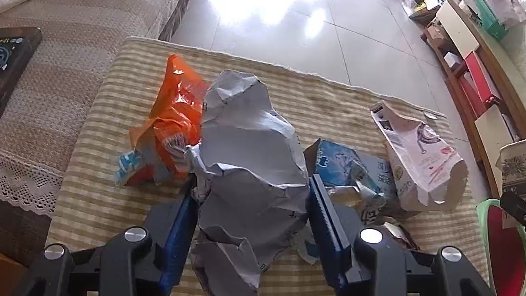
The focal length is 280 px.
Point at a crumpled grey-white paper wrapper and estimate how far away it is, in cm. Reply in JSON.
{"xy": [249, 167], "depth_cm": 10.0}
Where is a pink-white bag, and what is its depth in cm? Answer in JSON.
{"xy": [419, 157], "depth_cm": 25.1}
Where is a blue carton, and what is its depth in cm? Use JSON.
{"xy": [350, 167], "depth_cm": 23.6}
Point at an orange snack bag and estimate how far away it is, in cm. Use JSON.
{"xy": [174, 107], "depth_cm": 21.7}
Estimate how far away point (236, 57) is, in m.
0.359
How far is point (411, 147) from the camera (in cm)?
26.8
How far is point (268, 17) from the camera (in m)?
1.269
